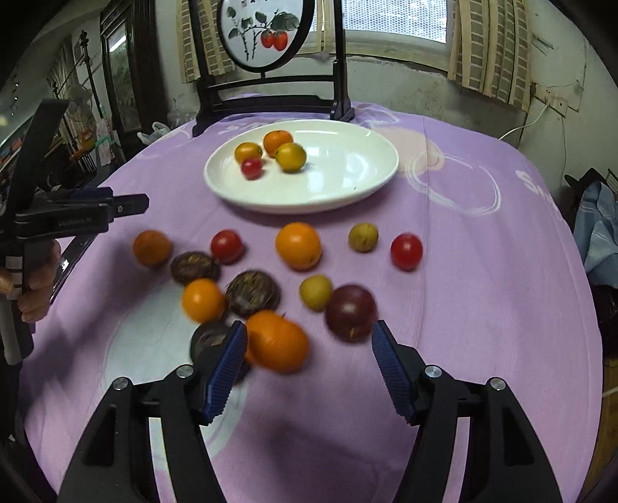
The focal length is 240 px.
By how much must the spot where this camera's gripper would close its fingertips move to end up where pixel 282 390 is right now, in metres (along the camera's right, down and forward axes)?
(-0.020, 0.049, 0.016)

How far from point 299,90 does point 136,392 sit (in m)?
1.23

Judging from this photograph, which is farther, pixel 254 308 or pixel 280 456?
pixel 254 308

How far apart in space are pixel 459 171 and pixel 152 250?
0.41m

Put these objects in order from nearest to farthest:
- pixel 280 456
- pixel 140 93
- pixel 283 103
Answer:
pixel 280 456 → pixel 283 103 → pixel 140 93

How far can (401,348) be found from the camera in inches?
3.51

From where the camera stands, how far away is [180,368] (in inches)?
2.86

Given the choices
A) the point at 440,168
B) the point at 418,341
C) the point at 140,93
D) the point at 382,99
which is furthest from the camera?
the point at 140,93

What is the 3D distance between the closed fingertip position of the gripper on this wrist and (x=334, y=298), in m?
0.04

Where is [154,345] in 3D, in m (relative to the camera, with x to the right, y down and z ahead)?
(-0.135, 0.071, 0.166)

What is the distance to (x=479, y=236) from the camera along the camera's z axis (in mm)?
210

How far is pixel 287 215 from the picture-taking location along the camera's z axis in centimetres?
25.2

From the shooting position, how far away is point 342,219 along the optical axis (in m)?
0.24

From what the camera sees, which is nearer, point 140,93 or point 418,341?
point 418,341

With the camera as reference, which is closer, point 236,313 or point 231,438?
point 231,438

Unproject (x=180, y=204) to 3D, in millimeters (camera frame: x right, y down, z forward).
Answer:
(-178, -82, 284)

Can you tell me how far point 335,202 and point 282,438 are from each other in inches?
7.81

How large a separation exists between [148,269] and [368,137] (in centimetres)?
34.9

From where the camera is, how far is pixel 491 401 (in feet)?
0.17

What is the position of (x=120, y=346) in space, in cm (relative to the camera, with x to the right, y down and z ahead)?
(-18.0, 7.8, 16.2)

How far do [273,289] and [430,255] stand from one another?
14.6cm

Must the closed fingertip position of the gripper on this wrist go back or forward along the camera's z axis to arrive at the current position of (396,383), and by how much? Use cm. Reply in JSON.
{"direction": "back", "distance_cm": 4.9}

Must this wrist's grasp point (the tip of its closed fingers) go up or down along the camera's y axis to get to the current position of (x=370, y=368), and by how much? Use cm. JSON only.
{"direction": "down", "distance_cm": 3.6}

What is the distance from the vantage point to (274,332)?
133mm

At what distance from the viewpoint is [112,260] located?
232 millimetres

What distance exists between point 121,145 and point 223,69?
119.9cm

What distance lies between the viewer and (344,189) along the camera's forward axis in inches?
10.51
